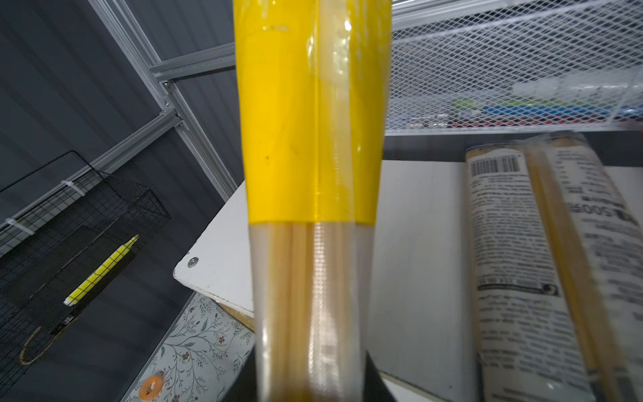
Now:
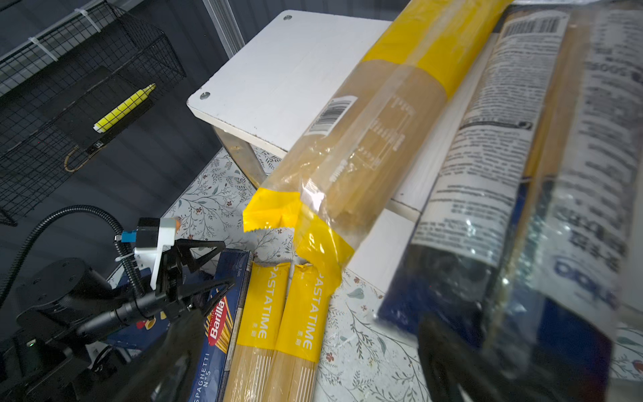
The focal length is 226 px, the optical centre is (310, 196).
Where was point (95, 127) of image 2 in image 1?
[66, 301]
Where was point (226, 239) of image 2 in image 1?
[221, 393]
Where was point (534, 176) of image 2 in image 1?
[601, 370]
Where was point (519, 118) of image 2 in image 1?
[538, 278]
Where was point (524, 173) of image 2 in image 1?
[587, 365]
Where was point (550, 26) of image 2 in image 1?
[511, 164]
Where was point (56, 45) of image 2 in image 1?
[35, 220]
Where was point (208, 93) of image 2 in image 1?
[196, 259]
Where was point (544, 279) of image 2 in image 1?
out of view
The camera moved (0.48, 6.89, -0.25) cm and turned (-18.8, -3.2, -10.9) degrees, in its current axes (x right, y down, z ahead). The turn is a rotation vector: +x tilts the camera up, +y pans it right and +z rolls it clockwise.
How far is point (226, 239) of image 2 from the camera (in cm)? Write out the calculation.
Match in image 1: (221, 393)
Lens distortion: small, but non-square pixels can throw off triangulation
Estimated depth ≈ 56.5 cm
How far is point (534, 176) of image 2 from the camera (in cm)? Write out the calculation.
Match in image 1: (601, 370)
Lens distortion: small, but non-square pixels can throw off triangulation
Estimated depth ≈ 11.4 cm
